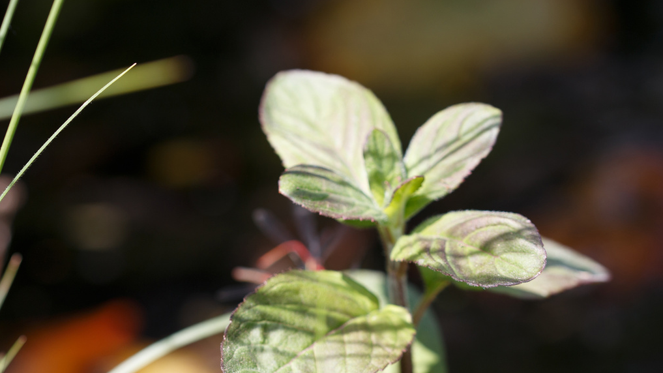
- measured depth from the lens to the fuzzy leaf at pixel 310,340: 5.0 inches
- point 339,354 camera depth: 5.0 inches
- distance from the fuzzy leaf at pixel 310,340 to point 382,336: 0.4 inches
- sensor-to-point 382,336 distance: 5.1 inches
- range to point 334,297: 5.3 inches
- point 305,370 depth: 4.8 inches
